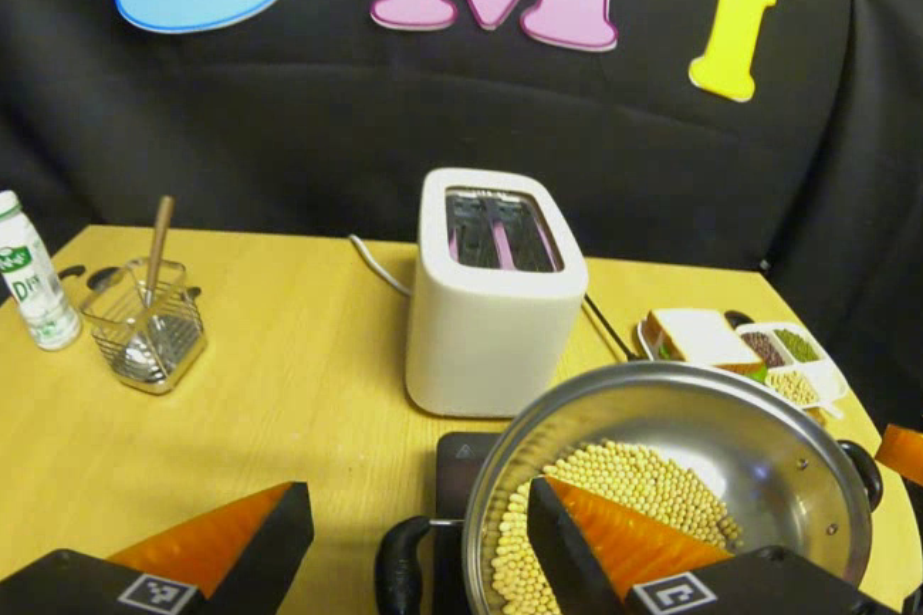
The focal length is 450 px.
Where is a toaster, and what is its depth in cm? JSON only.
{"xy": [499, 269], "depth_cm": 31.0}
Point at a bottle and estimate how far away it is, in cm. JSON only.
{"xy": [26, 262], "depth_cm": 33.8}
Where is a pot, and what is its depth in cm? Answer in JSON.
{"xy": [669, 414], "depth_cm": 26.4}
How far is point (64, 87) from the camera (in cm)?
50.7
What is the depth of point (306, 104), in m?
0.619
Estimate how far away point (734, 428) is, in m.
0.247
